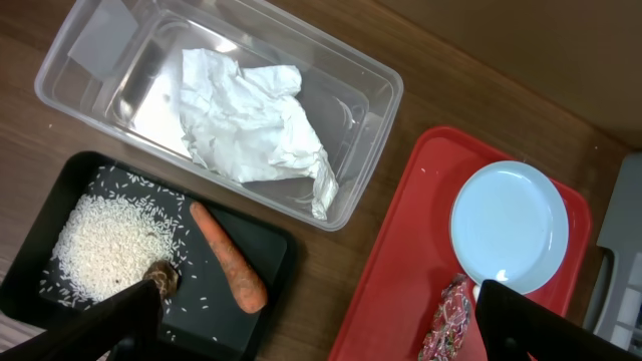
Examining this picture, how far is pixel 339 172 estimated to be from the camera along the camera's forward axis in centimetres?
43.0

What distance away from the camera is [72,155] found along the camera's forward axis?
383mm

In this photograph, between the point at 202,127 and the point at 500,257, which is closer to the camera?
the point at 202,127

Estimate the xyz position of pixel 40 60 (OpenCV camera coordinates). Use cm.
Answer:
(-33.7, -14.5, 38.6)

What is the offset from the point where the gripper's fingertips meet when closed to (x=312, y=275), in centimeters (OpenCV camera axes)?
(-1.1, 8.7, 32.4)

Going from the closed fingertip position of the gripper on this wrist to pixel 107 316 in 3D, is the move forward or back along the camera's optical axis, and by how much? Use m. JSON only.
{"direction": "back", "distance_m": 0.023}

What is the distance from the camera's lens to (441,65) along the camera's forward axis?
1.551 feet

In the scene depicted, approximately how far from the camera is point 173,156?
15.25 inches

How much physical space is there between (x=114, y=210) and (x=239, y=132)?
17.4cm

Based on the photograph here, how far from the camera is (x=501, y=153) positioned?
466mm

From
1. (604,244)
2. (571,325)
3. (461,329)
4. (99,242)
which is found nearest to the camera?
(571,325)

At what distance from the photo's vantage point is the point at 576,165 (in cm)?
49.7

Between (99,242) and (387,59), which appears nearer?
(99,242)

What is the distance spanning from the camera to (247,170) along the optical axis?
396mm

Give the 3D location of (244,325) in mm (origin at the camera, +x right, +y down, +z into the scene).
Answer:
(-95, 177, 398)

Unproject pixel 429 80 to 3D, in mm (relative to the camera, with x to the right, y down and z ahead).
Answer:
(156, -145, 468)

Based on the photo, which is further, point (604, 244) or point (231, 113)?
point (604, 244)

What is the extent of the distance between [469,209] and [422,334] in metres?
0.18

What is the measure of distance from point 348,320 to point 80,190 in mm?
364

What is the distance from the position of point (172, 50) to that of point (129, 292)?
1.329ft

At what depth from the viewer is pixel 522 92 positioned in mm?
492

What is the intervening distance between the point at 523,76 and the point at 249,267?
469 millimetres

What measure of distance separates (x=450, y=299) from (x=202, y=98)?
0.42 metres

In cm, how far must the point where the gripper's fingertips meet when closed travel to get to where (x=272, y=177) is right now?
31.5

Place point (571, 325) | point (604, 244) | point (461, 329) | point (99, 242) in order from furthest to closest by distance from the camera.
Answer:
point (604, 244)
point (461, 329)
point (99, 242)
point (571, 325)

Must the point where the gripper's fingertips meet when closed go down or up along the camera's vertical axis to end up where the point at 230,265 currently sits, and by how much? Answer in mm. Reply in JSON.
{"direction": "down", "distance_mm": 63}

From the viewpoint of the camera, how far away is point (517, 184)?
467 millimetres
